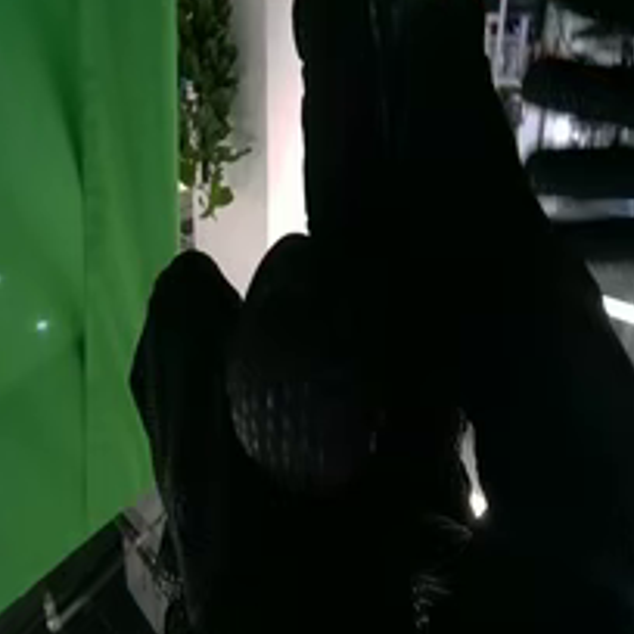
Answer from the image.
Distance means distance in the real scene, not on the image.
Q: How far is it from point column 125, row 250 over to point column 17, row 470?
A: 49.8cm.
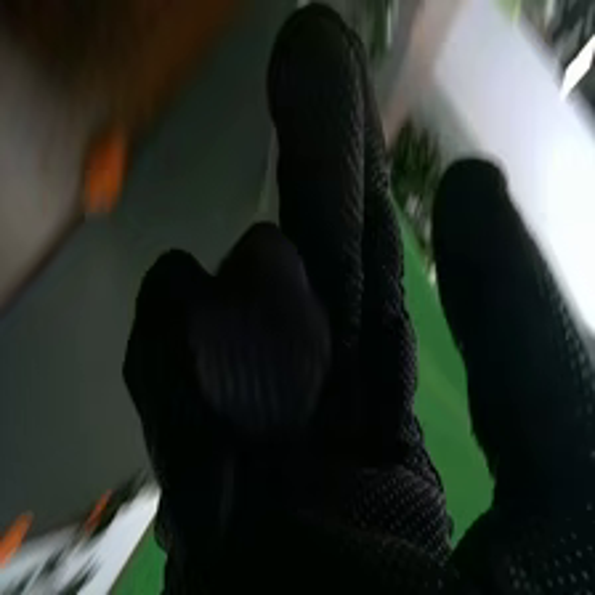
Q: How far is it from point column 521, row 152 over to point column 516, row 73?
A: 37.3cm.
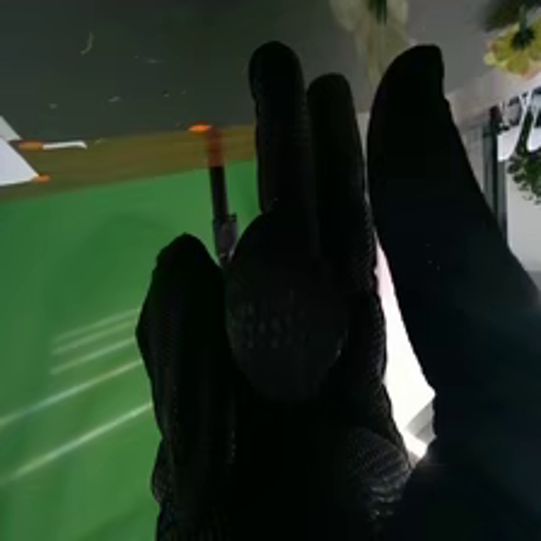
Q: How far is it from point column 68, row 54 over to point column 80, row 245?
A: 109.2cm.
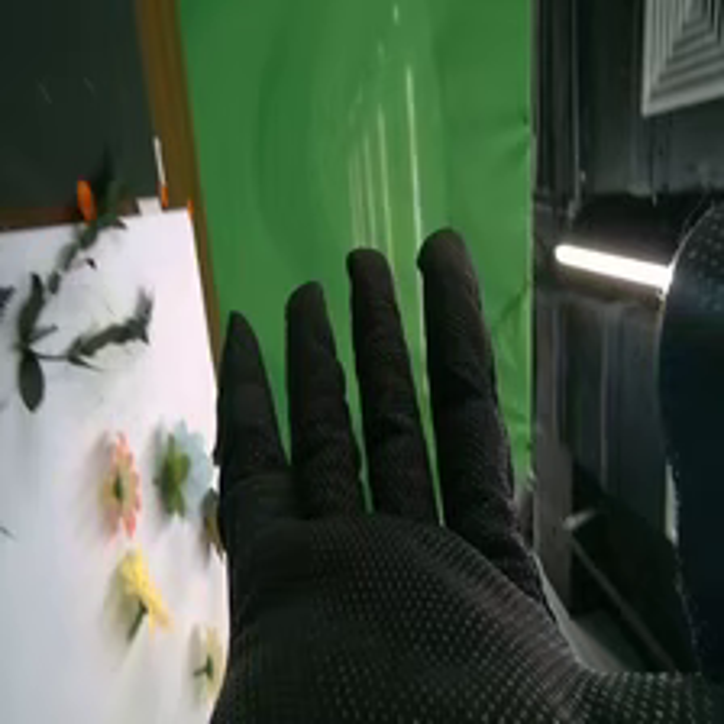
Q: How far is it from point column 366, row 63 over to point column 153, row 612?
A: 127.9cm.
